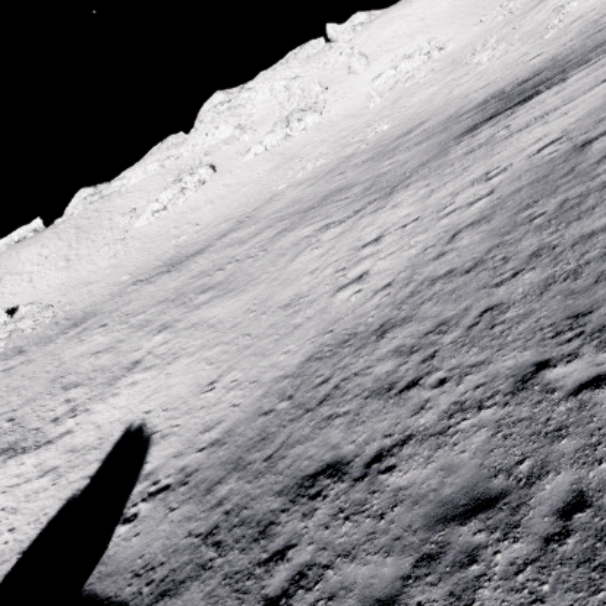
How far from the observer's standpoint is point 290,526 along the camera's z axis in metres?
8.71

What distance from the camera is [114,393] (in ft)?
86.6

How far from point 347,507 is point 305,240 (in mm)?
22615

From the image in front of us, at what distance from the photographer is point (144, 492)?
52.5 ft

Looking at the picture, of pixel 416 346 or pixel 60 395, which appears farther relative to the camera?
pixel 60 395

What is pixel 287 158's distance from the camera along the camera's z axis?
2301 inches

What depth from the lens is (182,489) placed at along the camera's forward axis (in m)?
14.3

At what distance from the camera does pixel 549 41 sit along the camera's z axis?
135 feet

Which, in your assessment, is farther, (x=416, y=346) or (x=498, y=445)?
(x=416, y=346)

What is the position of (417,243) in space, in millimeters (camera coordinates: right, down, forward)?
(4319, -2181, 17275)

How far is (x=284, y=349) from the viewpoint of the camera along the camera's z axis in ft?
60.0

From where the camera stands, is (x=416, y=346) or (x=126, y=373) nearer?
(x=416, y=346)

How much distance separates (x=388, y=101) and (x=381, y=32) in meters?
19.1

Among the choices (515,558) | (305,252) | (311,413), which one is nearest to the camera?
(515,558)

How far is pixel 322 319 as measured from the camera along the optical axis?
59.5 feet

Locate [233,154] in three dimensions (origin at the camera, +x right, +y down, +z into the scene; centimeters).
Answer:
(-883, -1956, 6644)

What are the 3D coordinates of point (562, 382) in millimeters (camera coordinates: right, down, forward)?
(3890, 1184, 6500)

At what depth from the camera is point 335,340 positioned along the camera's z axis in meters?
15.5

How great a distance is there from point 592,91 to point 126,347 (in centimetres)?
2846

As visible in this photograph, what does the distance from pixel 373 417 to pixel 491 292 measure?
4.05 metres

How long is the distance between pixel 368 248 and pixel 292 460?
12201 mm

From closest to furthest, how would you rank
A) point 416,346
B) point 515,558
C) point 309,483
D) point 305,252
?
point 515,558 < point 309,483 < point 416,346 < point 305,252

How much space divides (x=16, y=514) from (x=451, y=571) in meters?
21.2
